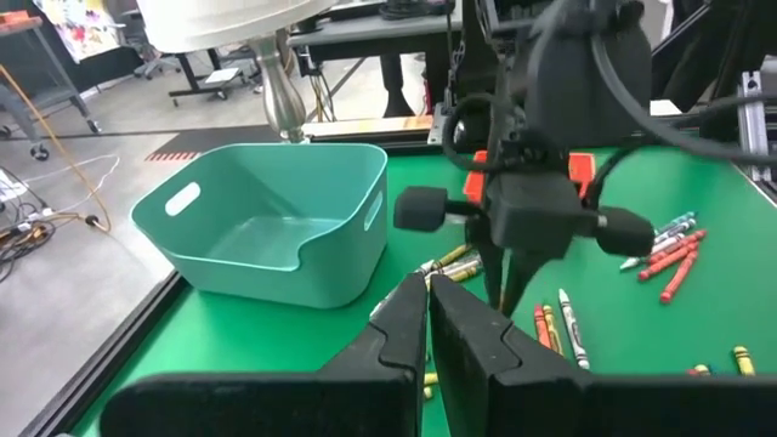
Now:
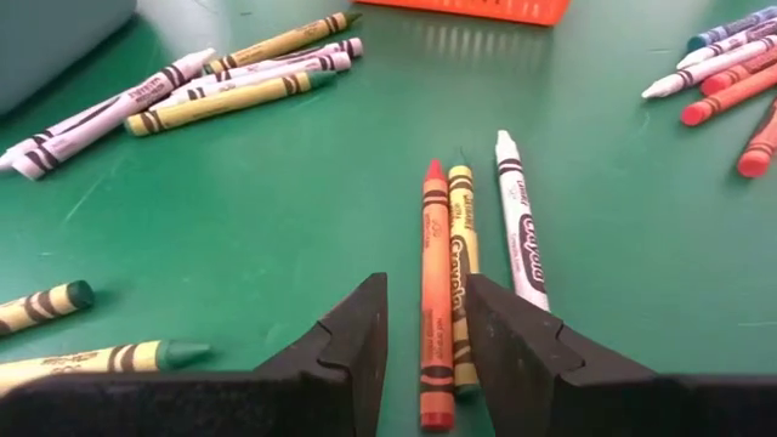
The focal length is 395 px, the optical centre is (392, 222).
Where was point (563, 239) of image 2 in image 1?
[590, 331]
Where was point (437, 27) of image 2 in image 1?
hidden
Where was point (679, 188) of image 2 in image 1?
[635, 309]
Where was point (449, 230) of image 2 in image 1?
[547, 329]
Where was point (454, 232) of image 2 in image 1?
[549, 330]
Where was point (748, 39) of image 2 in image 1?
[669, 236]
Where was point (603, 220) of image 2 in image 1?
[605, 323]
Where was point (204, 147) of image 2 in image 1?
hidden
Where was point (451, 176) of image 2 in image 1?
[544, 309]
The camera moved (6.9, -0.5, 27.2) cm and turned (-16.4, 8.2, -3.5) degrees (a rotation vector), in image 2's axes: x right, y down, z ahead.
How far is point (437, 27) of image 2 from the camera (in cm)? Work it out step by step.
Same point in image 1: hidden, so can't triangulate
Depth: about 21.9 cm
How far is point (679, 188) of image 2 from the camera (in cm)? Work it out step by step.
Same point in image 1: (635, 309)
Lens distortion: small
With the camera's turn undone = (635, 309) rotated by (16.4, -8.2, 3.5) degrees = (556, 204)
Disparity in x = 556 - 679 = -123 px
Pixels from centre = 556 - 392 = 164 px
Depth = (focal length * move right - pixels from centre * move ahead) / disparity = (395 * 6.9 - 164 * 27.2) / (-123) = (2725.5 - 4460.8) / (-123) = -1735.3 / (-123) = 14.1 cm
